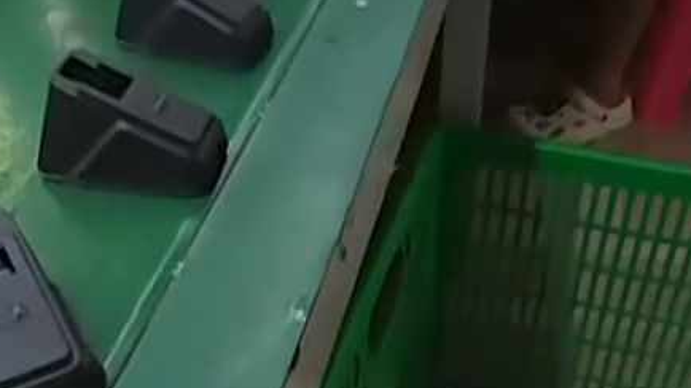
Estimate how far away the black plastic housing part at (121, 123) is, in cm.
38.9
